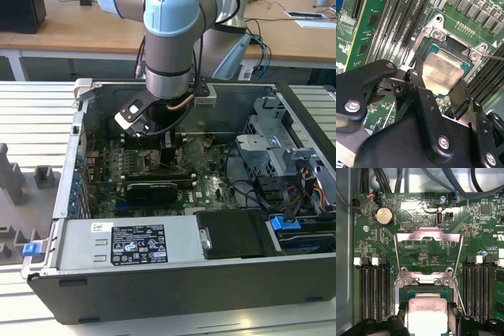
From this vantage point, how far off is the surface at (465,119)? Give it in millimeters. Leave out the unit.
Answer: 105
Say the depth of the cpu seen at (442,71). Give it in millimeters. Leave out the unit.
Answer: 141
Please report the distance between the lens and the surface at (415,88). Give it in millimeters. Leave out the unit.
Answer: 91
How long would a straight line from the cpu seen at (442,71) to the surface at (482,123) be? Give it in millimeters. Leave out the unit.
Answer: 67
From the surface at (466,105), how far is the surface at (353,143)? Give it in millimeters. Leave out the unit.
Answer: 90
